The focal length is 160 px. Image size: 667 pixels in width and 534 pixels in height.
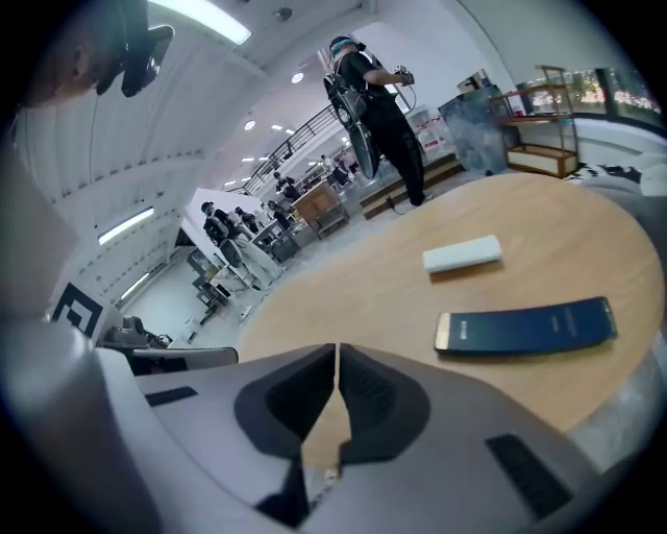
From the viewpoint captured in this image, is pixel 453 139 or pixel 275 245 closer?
pixel 453 139

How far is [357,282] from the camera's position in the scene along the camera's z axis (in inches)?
12.58

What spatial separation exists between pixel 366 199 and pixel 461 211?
2.084 meters

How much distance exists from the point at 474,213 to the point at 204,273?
5796 mm

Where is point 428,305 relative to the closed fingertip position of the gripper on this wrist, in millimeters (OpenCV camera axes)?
(126, -4, 82)

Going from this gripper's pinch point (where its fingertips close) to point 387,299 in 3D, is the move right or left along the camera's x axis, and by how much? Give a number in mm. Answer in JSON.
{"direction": "right", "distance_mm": 84}

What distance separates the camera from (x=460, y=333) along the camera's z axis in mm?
125

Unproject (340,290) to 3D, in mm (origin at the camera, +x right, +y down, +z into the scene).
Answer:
(4, 49, 337)

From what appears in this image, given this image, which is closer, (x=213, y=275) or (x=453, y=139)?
(x=453, y=139)

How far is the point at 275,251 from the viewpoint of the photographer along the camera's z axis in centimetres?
325.2

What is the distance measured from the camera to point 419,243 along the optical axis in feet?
0.950

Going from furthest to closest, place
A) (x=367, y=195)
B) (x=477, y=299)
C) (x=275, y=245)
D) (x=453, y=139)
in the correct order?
1. (x=275, y=245)
2. (x=367, y=195)
3. (x=453, y=139)
4. (x=477, y=299)

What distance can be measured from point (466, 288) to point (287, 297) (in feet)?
1.485

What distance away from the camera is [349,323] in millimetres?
249

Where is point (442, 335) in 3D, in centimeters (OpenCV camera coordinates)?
(10.6, 6.8, 13.6)

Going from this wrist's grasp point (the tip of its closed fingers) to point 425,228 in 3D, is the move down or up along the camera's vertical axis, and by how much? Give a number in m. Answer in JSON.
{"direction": "up", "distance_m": 0.137}

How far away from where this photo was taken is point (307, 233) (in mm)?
2932

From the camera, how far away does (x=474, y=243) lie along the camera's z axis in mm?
167

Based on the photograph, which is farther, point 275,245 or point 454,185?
point 275,245

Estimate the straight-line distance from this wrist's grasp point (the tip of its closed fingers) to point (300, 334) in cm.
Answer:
22.5

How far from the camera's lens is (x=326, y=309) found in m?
0.315

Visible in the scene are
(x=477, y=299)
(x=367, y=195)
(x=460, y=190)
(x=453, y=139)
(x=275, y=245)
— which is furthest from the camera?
(x=275, y=245)

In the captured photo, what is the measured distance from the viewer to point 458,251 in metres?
0.180

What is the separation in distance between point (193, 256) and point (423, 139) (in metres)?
6.433

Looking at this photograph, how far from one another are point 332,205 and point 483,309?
2.343 metres

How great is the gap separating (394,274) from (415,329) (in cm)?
11.3

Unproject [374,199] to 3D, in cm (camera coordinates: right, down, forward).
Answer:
(52.0, -97.8, 212.3)
